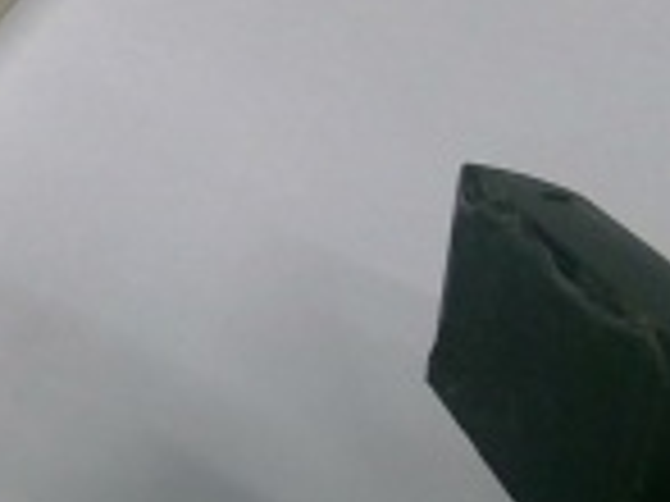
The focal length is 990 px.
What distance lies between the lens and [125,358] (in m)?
0.14

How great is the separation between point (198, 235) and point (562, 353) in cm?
7.9

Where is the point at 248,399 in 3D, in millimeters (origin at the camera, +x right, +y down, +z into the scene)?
(-12, 20, 138)

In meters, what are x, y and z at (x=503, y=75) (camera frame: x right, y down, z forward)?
(0.028, -0.031, 0.182)

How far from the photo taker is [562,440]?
0.09 meters

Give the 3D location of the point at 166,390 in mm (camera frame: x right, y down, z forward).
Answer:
(-24, 19, 137)

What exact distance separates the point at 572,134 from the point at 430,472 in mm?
67

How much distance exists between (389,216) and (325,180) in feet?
0.04

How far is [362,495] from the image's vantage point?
13.3 centimetres

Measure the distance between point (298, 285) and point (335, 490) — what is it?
1.25 inches

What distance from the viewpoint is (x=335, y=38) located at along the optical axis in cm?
18.3

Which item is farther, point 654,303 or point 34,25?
point 34,25

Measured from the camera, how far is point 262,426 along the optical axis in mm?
136

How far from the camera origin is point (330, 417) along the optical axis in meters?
0.14

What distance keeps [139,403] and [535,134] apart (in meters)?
0.08

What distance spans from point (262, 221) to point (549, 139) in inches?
2.01

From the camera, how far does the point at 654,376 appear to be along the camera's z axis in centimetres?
7.7

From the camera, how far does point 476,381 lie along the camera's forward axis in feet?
0.33

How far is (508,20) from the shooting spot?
19.1cm
